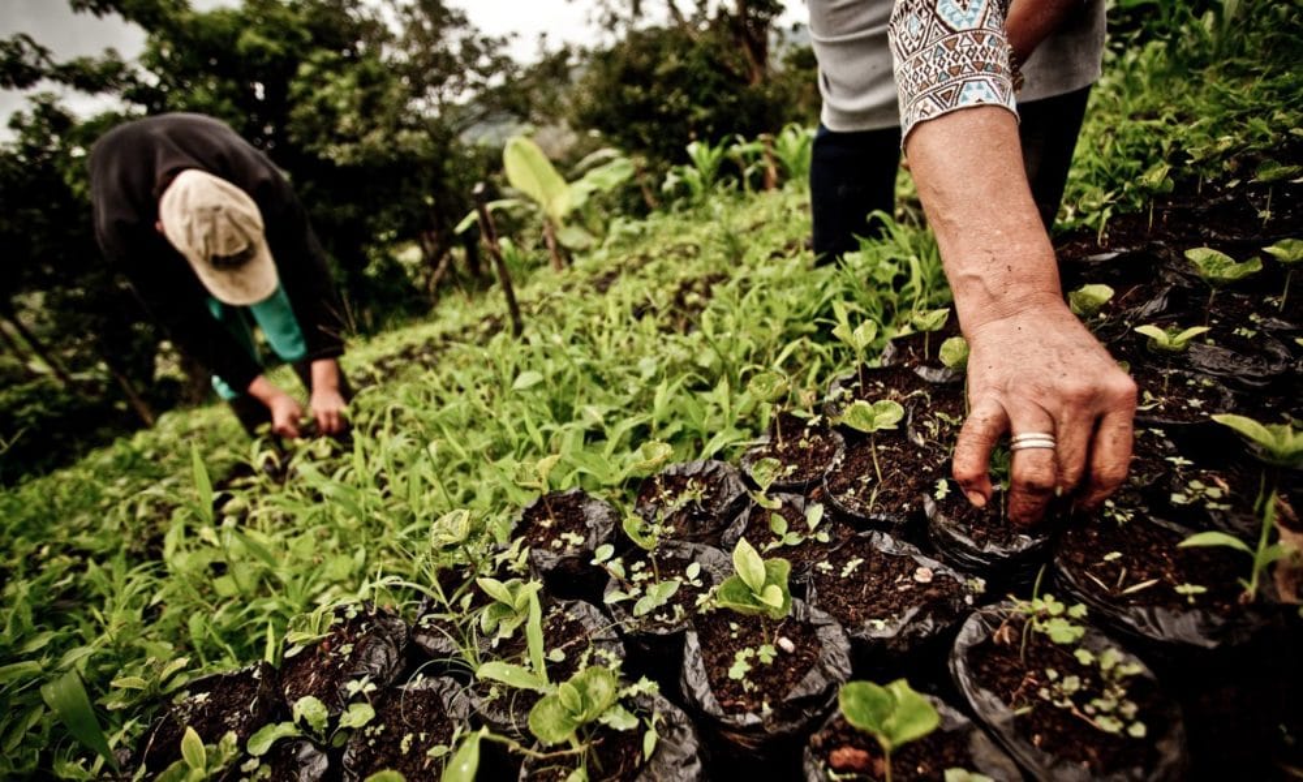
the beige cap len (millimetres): 246
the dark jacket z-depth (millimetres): 1085
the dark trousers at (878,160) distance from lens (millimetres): 909
